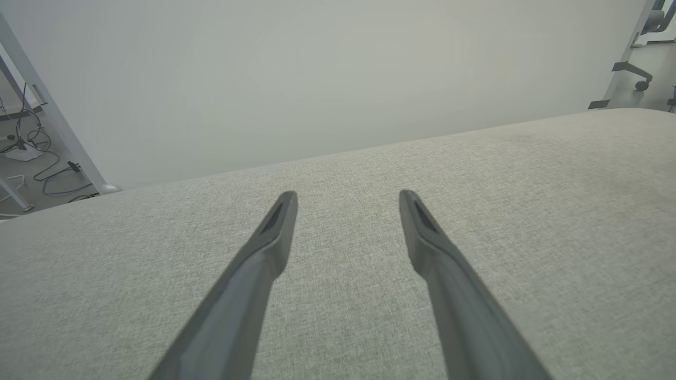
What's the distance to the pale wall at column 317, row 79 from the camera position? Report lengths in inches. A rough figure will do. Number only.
19
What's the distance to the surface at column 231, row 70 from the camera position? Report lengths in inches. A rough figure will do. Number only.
18
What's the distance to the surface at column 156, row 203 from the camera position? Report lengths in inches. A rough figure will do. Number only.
10
